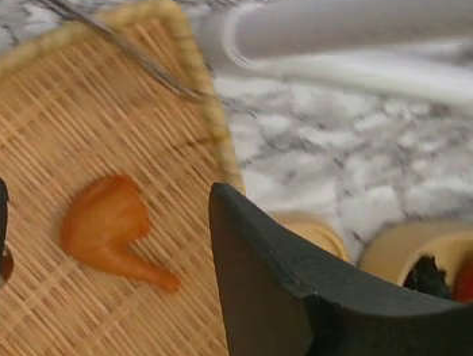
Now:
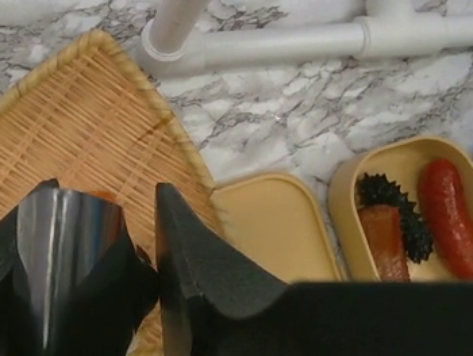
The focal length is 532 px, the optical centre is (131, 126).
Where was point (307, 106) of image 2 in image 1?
[374, 148]
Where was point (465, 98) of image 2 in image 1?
out of view
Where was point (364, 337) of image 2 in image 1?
on the gripper
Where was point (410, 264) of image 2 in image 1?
hidden
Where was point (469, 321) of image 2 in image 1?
on the gripper
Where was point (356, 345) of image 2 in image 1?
on the gripper
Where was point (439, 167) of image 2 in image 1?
out of view
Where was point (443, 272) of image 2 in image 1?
out of view
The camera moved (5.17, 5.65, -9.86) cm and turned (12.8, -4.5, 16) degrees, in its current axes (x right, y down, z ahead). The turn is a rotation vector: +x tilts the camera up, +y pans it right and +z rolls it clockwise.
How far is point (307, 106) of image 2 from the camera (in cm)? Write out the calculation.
Same point in image 1: (374, 148)
Lens distortion: small
Corrected for the turn = (374, 148) rotated by (-12.8, 4.5, -16) degrees = (445, 192)
Disparity in x = 445 - 307 = 138 px
Pixels from centre = 445 - 131 = 314 px
Depth = (focal length · move right - pixels from centre · move ahead) / disparity = (532 · 5.17 - 314 · (-9.86)) / 138 = (2750.44 - (-3096.04)) / 138 = 5846.48 / 138 = 42.4 cm
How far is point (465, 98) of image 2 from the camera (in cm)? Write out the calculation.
Same point in image 1: out of view, so can't triangulate
Depth ≈ 43.6 cm
